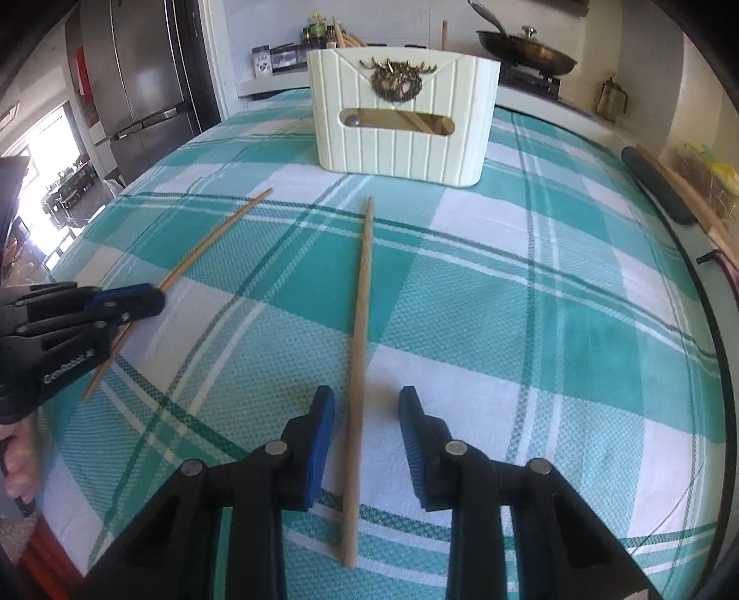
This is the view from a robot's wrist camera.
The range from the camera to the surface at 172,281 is 17.8 cm.
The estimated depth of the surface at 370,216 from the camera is 20.2 cm.
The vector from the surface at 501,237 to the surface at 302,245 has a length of 14.7 cm.
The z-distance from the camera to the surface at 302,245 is 18.8 cm.
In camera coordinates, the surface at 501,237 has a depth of 19.1 cm.
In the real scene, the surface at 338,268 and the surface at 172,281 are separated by 12.9 cm, point to point.
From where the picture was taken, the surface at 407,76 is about 15.5 cm away.
